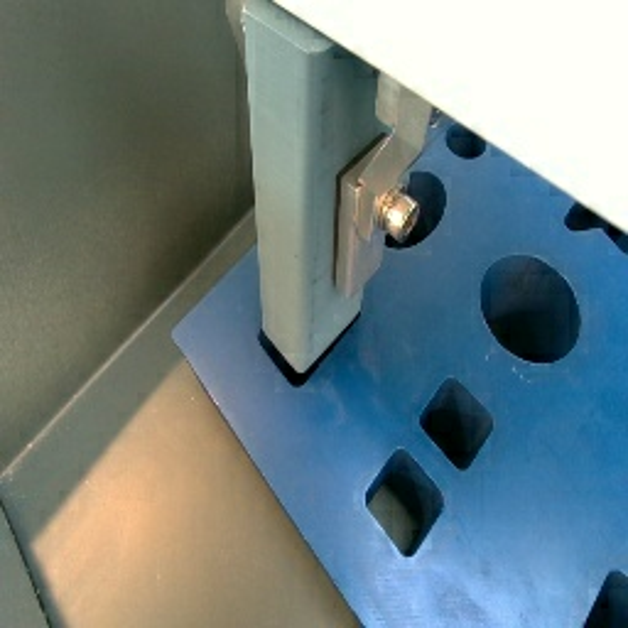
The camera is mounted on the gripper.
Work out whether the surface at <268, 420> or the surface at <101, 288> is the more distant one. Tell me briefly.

The surface at <101, 288>, by depth.

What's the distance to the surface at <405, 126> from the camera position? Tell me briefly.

Close to 0.095 m.

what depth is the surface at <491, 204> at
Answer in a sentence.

It's 0.189 m away.

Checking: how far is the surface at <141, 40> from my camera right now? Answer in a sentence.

It's roughly 0.187 m from the lens.

